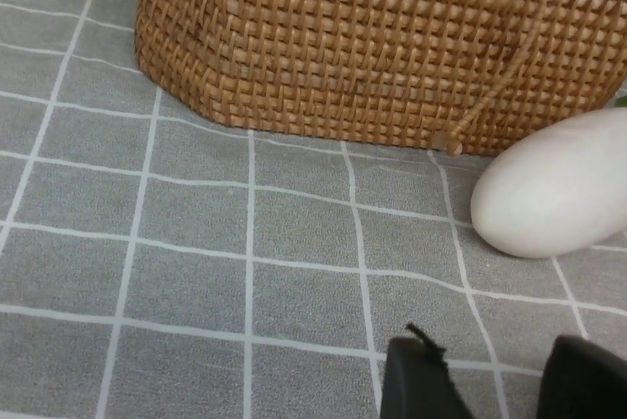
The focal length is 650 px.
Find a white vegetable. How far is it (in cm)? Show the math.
Pixel: (587, 176)
Edge pixels: (550, 126), (599, 240)
Size in the image = sqrt((599 - 550)**2 + (240 - 126)**2) = 124 px
Actual size ~ 5.5 cm
Distance from the camera = focal length * actual size / size in the image = 650 * 5.5 / 124 = 28.8 cm
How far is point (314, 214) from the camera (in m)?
0.297
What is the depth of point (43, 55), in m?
0.337
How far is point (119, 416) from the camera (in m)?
0.213
